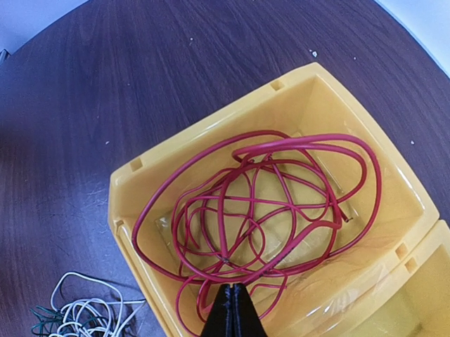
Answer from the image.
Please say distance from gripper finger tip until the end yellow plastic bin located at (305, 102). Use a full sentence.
Right now, the end yellow plastic bin located at (305, 102) is 11.7cm from the gripper tips.
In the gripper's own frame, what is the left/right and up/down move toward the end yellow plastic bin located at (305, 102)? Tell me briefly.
Shift 4.7cm right and 6.8cm up.
